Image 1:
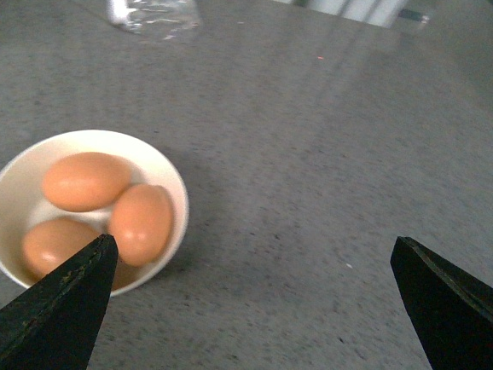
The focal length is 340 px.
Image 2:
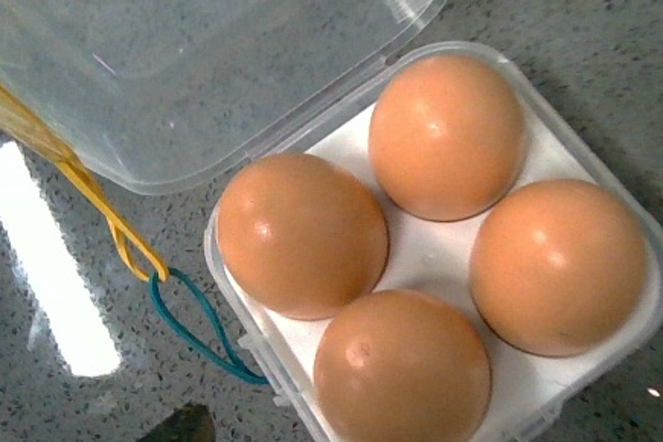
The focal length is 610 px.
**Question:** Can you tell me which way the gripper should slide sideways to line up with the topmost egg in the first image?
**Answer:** left

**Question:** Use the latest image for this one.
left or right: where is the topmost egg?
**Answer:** right

